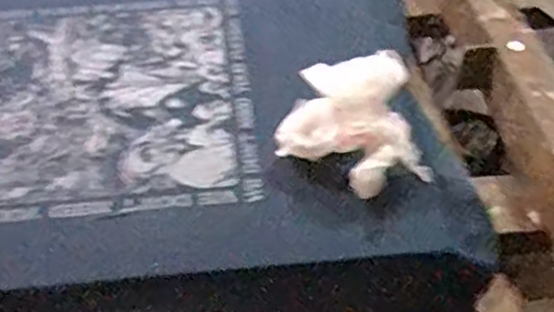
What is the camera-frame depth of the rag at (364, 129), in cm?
49.7
